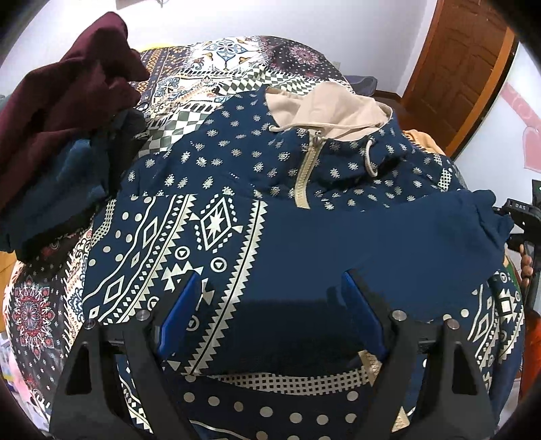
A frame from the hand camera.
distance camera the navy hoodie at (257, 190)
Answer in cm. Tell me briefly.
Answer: From the lens, the navy hoodie at (257, 190) is about 19.8 cm away.
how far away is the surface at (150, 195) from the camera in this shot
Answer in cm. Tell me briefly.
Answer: The estimated depth of the surface at (150, 195) from the camera is 17.6 cm.
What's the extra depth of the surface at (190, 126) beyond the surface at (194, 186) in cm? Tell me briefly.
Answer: Depth-wise, the surface at (190, 126) exceeds the surface at (194, 186) by 4.7 cm.
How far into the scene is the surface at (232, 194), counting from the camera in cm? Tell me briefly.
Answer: From the viewpoint of this photo, the surface at (232, 194) is 18.2 cm away.
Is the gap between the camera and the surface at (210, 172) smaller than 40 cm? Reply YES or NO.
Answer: YES
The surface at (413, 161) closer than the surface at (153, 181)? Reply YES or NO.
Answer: NO
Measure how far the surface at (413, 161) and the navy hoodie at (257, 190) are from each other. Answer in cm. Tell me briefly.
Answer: The surface at (413, 161) and the navy hoodie at (257, 190) sit about 20.8 cm from each other.
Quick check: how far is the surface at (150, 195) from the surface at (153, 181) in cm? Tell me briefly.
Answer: Measured point to point, the surface at (150, 195) and the surface at (153, 181) are 1.6 cm apart.
